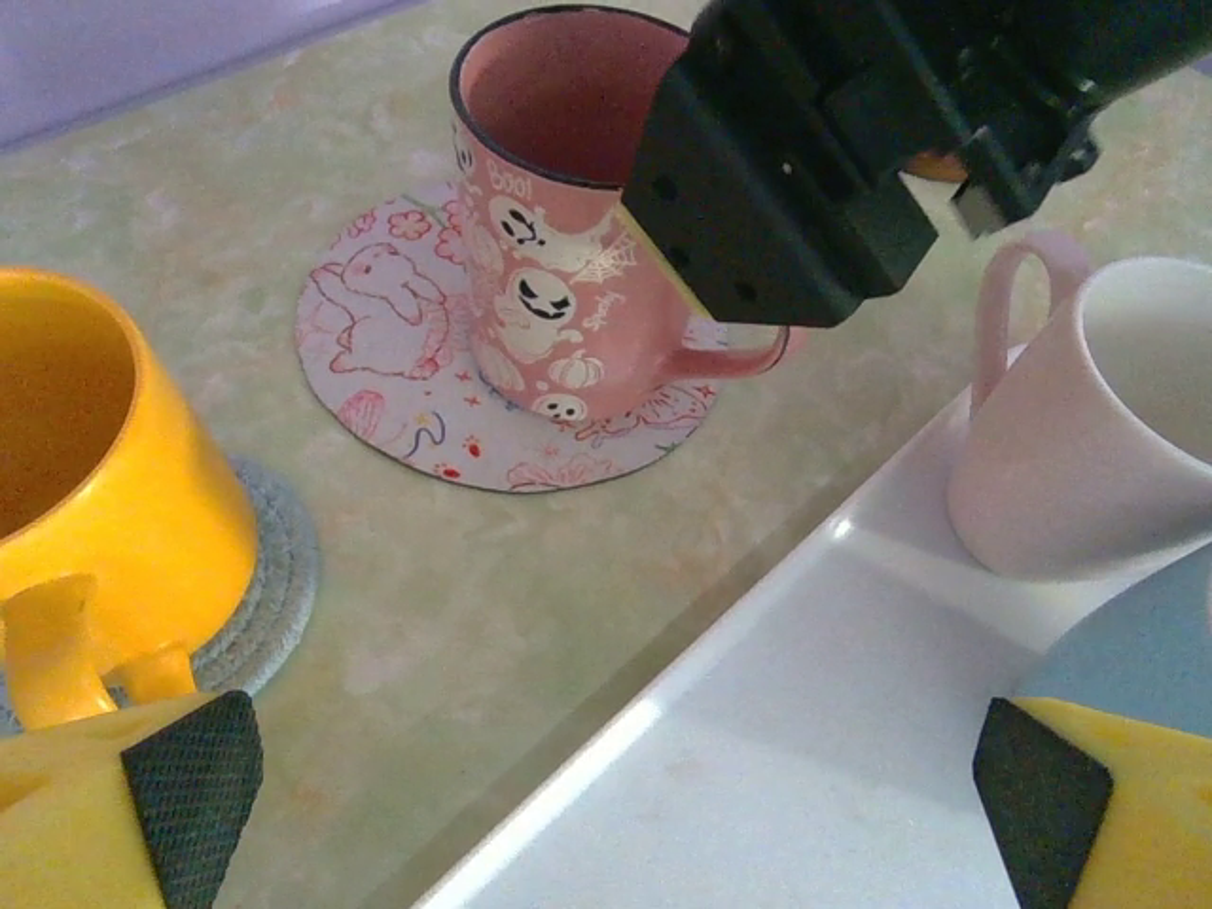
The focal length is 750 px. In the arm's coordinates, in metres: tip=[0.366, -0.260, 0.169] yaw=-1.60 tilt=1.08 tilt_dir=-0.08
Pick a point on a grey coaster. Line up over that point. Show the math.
Grey coaster: at (266, 588)
Where the gripper would land: (567, 824)
Error right in the image ~ -0.102 m
Error up in the image ~ 0.067 m
Image right, in the arm's axes = (cos(yaw), sin(yaw)) = (cos(-1.60), sin(-1.60)) = (-0.029, -1.000)
Image up, in the arm's axes = (-sin(yaw), cos(yaw)) = (1.000, -0.029)
Move = error right * image right + error up * image up = -0.102 * (-0.029, -1.000) + 0.067 * (1.000, -0.029) = (0.070, 0.100) m
Target = tip + move = (0.366, -0.260) + (0.070, 0.100) = (0.436, -0.160) m
Distance to move = sqrt(0.070**2 + 0.100**2) = 0.122 m
Lined up already (within 0.02 m)? 0.122 >= 0.02, so no
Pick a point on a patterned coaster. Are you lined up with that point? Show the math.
Patterned coaster: at (408, 379)
Where the gripper would land: (567, 824)
Error right in the image ~ -0.070 m
Error up in the image ~ 0.159 m
Image right, in the arm's axes = (cos(yaw), sin(yaw)) = (cos(-1.60), sin(-1.60)) = (-0.029, -1.000)
Image up, in the arm's axes = (-sin(yaw), cos(yaw)) = (1.000, -0.029)
Move = error right * image right + error up * image up = -0.070 * (-0.029, -1.000) + 0.159 * (1.000, -0.029) = (0.161, 0.065) m
Target = tip + move = (0.366, -0.260) + (0.161, 0.065) = (0.527, -0.195) m
Distance to move = sqrt(0.161**2 + 0.065**2) = 0.174 m
Lined up (within 0.02 m)? 0.174 >= 0.02, so no
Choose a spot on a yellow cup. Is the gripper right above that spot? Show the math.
Yellow cup: at (93, 474)
Where the gripper would land: (567, 824)
Error right in the image ~ -0.106 m
Error up in the image ~ 0.052 m
Image right, in the arm's axes = (cos(yaw), sin(yaw)) = (cos(-1.60), sin(-1.60)) = (-0.029, -1.000)
Image up, in the arm's axes = (-sin(yaw), cos(yaw)) = (1.000, -0.029)
Move = error right * image right + error up * image up = -0.106 * (-0.029, -1.000) + 0.052 * (1.000, -0.029) = (0.055, 0.104) m
Target = tip + move = (0.366, -0.260) + (0.055, 0.104) = (0.421, -0.156) m
Distance to move = sqrt(0.055**2 + 0.104**2) = 0.118 m
Lined up (within 0.02 m)? 0.118 >= 0.02, so no
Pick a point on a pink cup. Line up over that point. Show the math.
Pink cup: at (550, 266)
Where the gripper would land: (567, 824)
Error right in the image ~ -0.014 m
Error up in the image ~ 0.138 m
Image right, in the arm's axes = (cos(yaw), sin(yaw)) = (cos(-1.60), sin(-1.60)) = (-0.029, -1.000)
Image up, in the arm's axes = (-sin(yaw), cos(yaw)) = (1.000, -0.029)
Move = error right * image right + error up * image up = -0.014 * (-0.029, -1.000) + 0.138 * (1.000, -0.029) = (0.138, 0.010) m
Target = tip + move = (0.366, -0.260) + (0.138, 0.010) = (0.504, -0.250) m
Distance to move = sqrt(0.138**2 + 0.010**2) = 0.138 m
Lined up already (within 0.02 m)? 0.138 >= 0.02, so no
